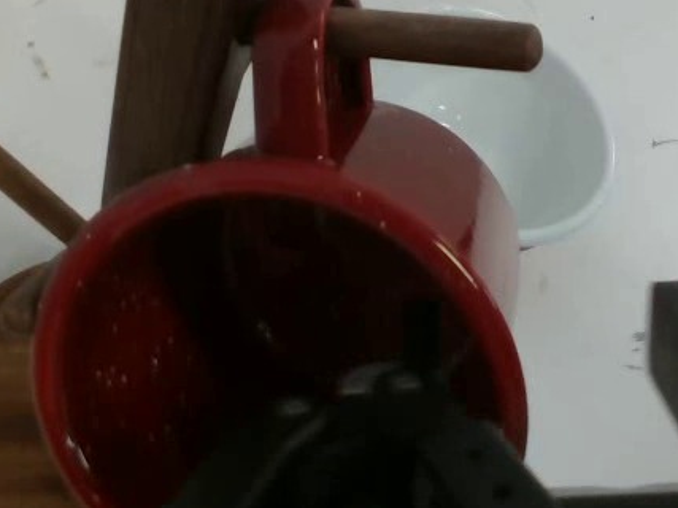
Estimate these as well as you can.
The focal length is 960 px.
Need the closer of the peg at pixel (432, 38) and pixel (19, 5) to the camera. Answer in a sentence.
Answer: Between pixel (19, 5) and the peg at pixel (432, 38), the nearer to the camera turns out to be the peg at pixel (432, 38).
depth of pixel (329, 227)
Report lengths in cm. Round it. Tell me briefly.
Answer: Pixel (329, 227) lies at roughly 24 centimeters from the camera.
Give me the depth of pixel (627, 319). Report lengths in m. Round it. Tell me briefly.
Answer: The camera sees pixel (627, 319) at a depth of 0.53 meters.
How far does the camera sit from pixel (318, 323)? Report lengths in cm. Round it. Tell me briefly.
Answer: Looking through the camera, pixel (318, 323) is about 25 centimeters away.
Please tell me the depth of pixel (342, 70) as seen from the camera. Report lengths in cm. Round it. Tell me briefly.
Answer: In camera coordinates, pixel (342, 70) has a depth of 20 centimeters.
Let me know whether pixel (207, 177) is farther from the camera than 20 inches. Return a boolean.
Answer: False
